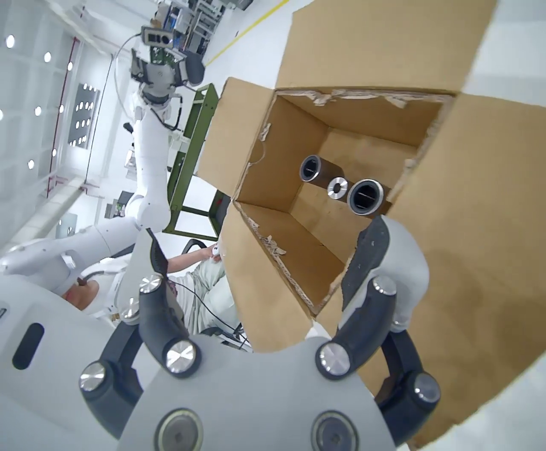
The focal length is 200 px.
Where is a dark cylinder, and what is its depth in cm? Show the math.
Location: (317, 171)
Edge pixels: (315, 185), (327, 160)
Apparent span = √((327 − 315)² + (185 − 160)²) = 28 px
True span ≈ 4.9 cm
Distance = focal length × true span / apparent span = 200 × 4.9 / 28 = 35.0 cm
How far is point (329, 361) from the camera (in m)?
0.054
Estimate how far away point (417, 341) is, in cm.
13.4
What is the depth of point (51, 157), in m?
5.474
